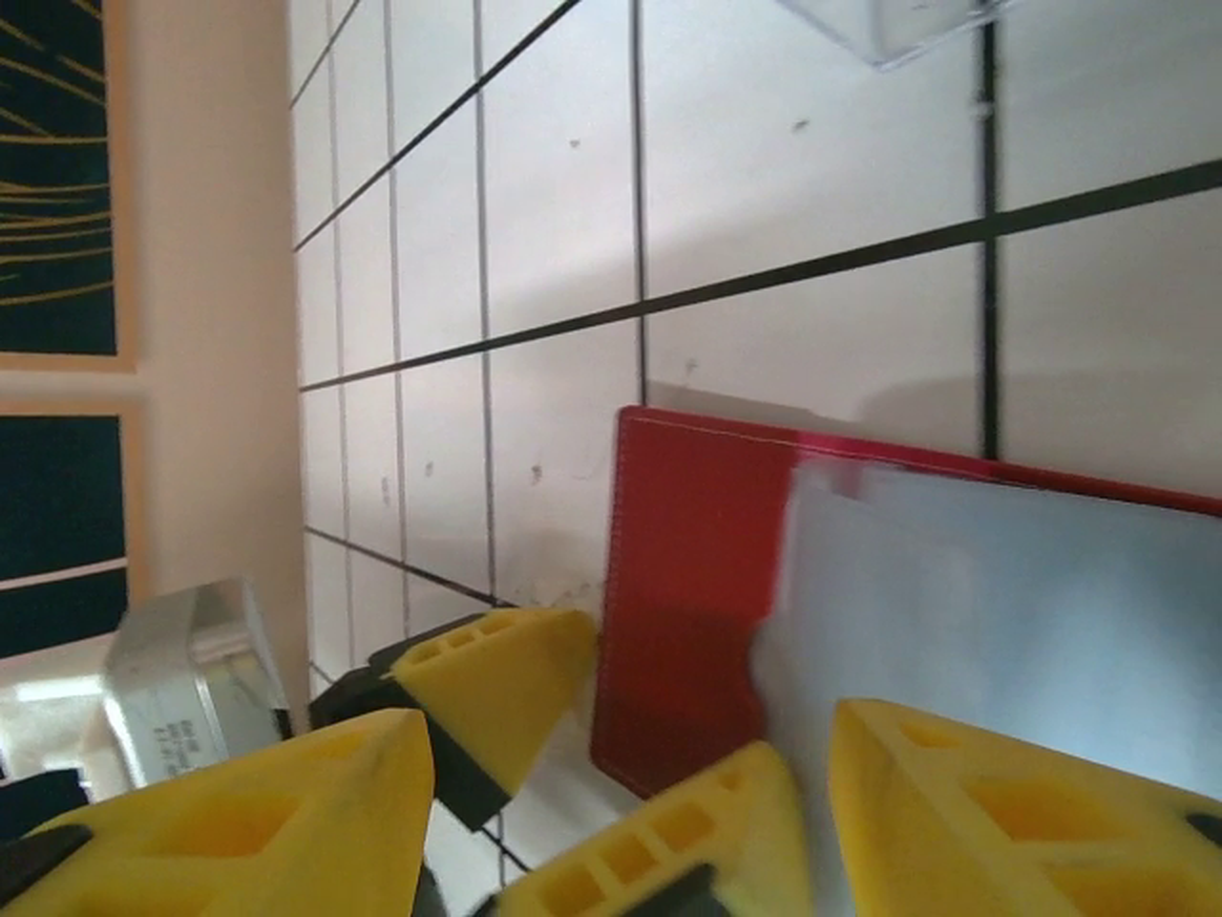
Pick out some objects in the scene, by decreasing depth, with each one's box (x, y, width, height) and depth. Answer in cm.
framed dark green picture: [0, 401, 149, 256]; 53.3 cm
framed dark green picture: [0, 0, 136, 371]; 52.8 cm
red folder: [592, 407, 630, 390]; 19.1 cm

